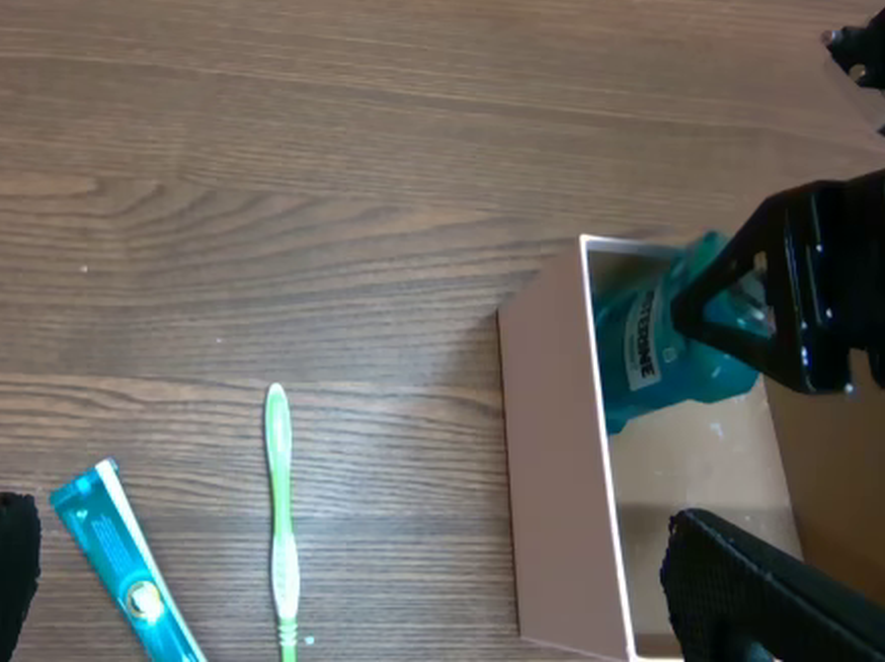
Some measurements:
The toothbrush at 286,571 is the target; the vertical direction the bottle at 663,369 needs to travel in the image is down.
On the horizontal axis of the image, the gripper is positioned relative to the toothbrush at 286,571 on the right.
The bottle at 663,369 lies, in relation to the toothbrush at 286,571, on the right side of it in the image.
